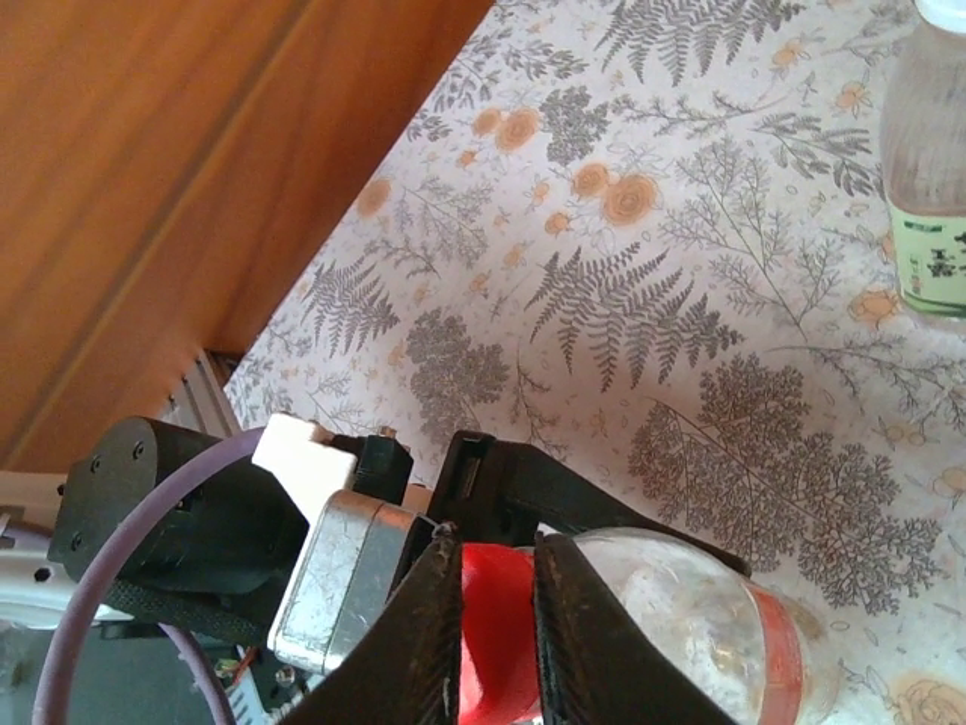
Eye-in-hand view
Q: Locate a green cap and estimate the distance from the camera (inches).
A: I can't see the green cap here.
